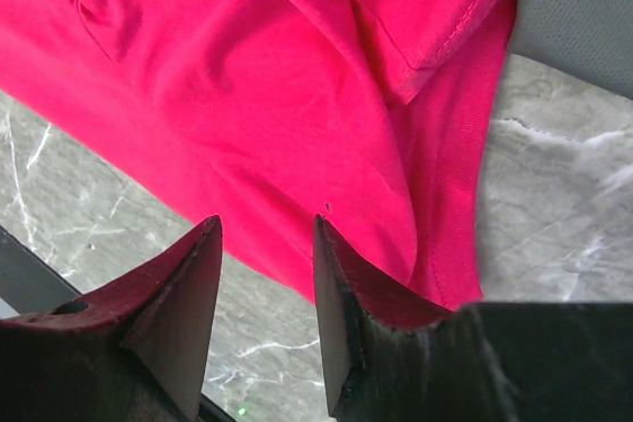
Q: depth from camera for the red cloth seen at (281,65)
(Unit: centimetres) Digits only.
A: 19.6
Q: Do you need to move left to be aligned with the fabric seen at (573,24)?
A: no
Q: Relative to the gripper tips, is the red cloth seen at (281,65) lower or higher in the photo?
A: higher
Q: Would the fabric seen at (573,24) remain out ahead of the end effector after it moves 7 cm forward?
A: no
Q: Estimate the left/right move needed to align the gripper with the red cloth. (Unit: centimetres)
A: right by 0.4
